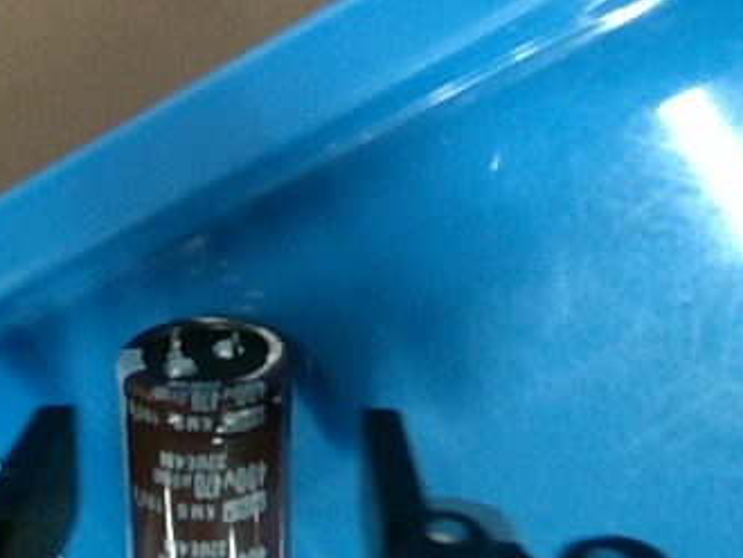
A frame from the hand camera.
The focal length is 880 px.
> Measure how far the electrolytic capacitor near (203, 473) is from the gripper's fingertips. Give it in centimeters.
3.2
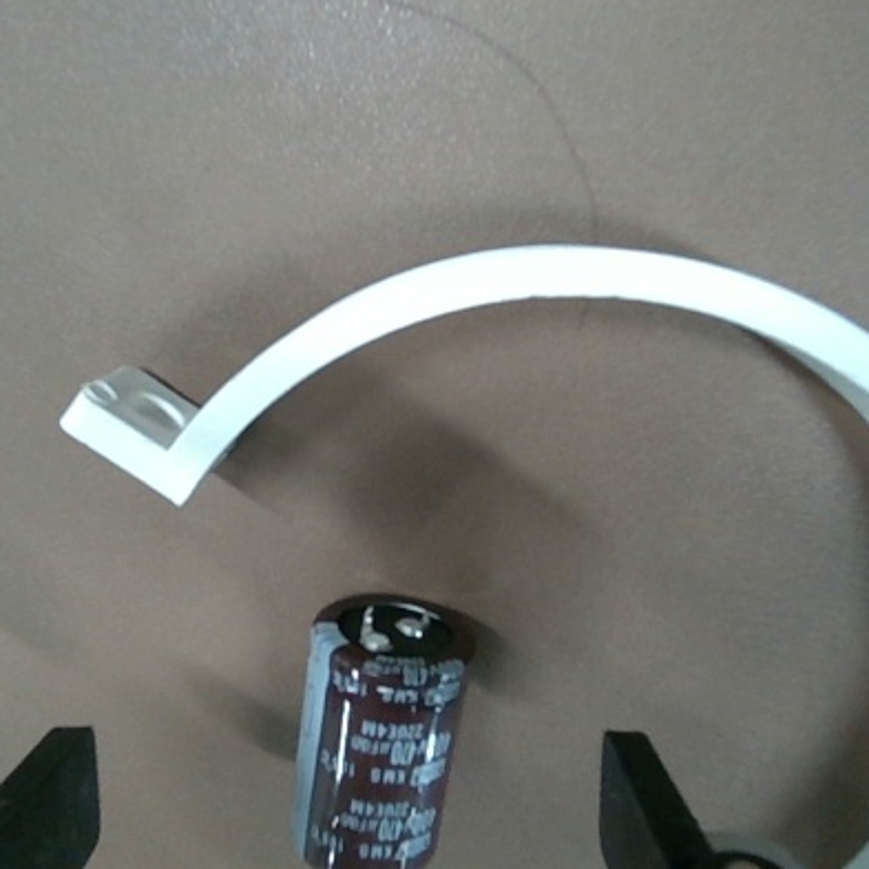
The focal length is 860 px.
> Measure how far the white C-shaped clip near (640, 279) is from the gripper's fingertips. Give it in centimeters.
10.6
